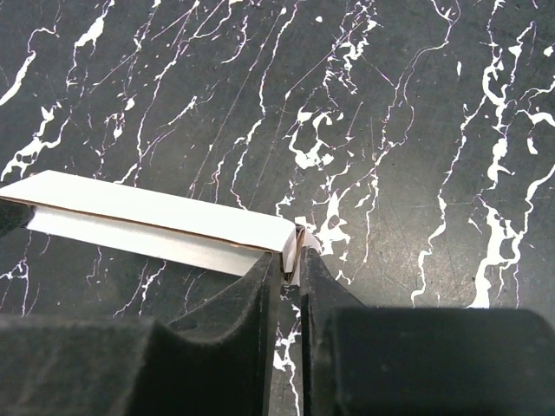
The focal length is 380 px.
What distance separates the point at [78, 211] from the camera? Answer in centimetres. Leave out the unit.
16.2
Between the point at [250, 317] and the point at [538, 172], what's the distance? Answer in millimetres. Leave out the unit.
223
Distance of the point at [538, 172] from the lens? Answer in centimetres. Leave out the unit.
21.9
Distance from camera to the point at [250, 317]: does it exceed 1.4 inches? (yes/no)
yes
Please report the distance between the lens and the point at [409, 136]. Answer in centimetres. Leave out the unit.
23.7
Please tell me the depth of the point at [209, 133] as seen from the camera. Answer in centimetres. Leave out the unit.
26.0
